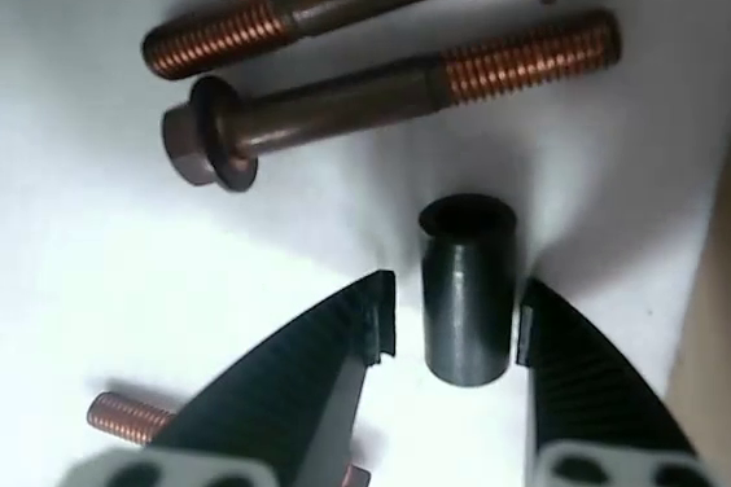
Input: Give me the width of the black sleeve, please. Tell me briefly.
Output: Looks like 19 millimeters.
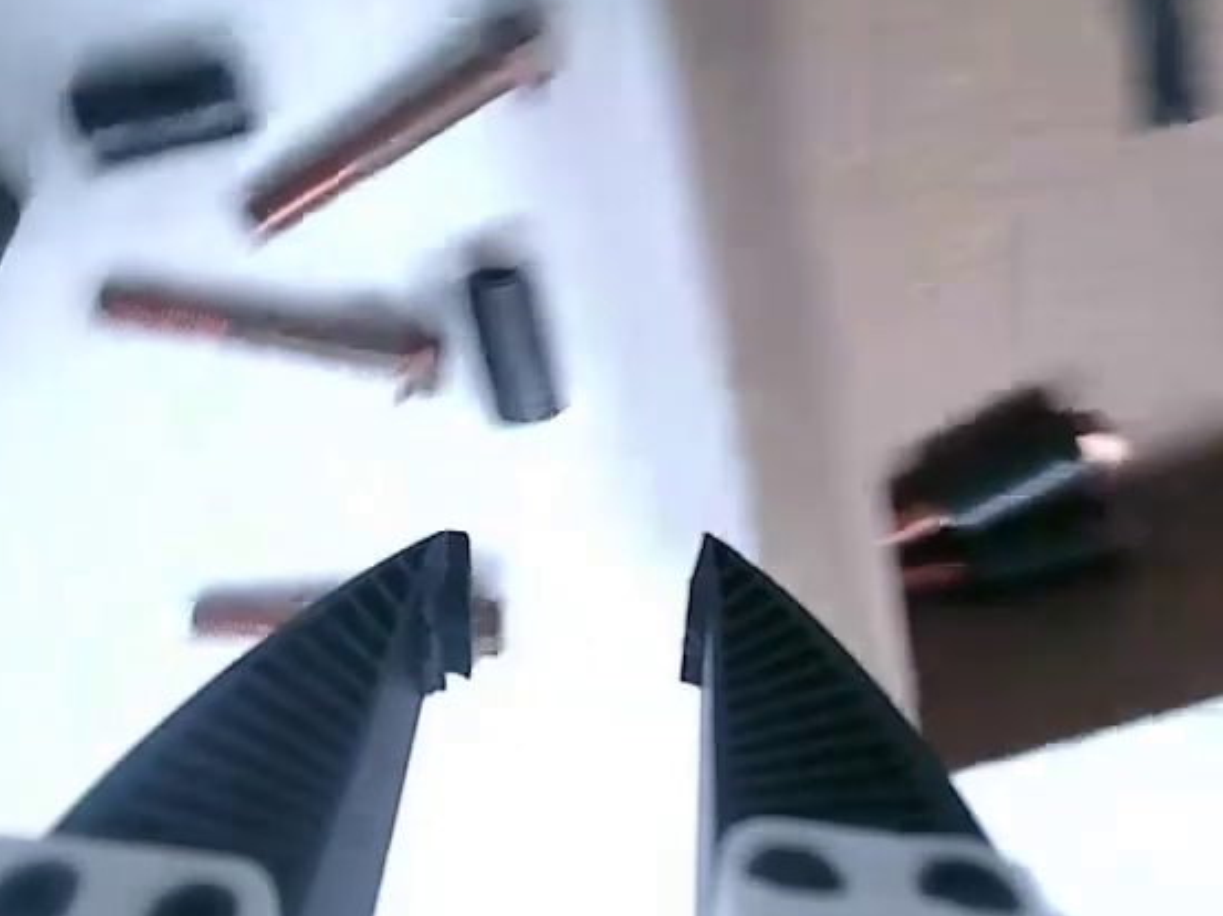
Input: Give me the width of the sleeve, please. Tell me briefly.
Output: Looks like 14 millimeters.
